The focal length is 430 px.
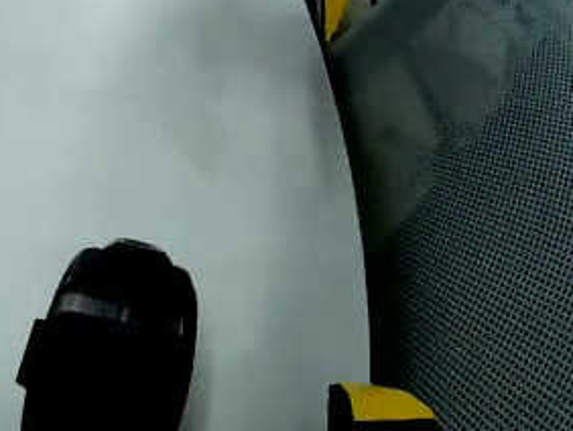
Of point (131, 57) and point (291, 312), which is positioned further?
point (131, 57)

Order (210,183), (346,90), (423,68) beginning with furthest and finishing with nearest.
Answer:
1. (346,90)
2. (423,68)
3. (210,183)

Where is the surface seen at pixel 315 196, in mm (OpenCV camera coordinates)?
(20, -12, 286)

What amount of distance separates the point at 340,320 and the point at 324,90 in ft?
0.665

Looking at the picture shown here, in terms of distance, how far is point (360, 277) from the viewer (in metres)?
0.264

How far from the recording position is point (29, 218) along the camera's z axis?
0.638 feet

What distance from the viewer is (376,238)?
313 mm

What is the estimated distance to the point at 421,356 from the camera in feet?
0.786

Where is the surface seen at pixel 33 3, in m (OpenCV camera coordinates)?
(-0.208, -0.188, 0.296)

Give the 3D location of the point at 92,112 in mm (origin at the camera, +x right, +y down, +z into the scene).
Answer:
(-122, -66, 251)

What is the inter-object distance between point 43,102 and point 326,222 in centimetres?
19.8

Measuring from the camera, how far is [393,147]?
33.7 cm

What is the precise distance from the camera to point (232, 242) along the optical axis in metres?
0.239

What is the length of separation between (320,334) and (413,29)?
0.276 m

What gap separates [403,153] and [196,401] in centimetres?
23.3

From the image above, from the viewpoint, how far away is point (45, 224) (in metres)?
0.197

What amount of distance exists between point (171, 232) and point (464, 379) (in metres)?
0.182

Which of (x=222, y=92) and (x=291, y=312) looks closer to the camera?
(x=291, y=312)

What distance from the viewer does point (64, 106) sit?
245mm

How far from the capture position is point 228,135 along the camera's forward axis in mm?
286

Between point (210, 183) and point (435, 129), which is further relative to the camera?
point (435, 129)

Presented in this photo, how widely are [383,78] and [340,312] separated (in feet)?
0.724

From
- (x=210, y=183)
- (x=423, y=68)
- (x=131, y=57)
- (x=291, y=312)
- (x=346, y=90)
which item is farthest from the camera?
(x=346, y=90)
